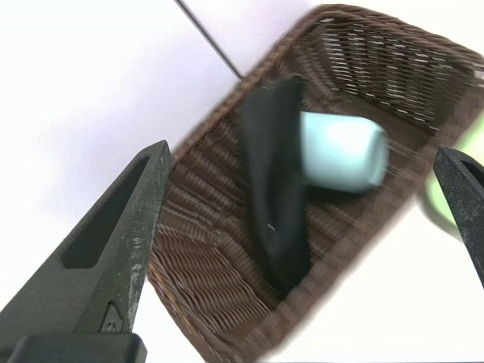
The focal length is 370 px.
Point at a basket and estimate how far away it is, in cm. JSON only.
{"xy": [386, 71], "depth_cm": 34.4}
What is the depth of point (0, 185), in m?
0.284
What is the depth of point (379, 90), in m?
0.372
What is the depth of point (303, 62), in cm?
37.4
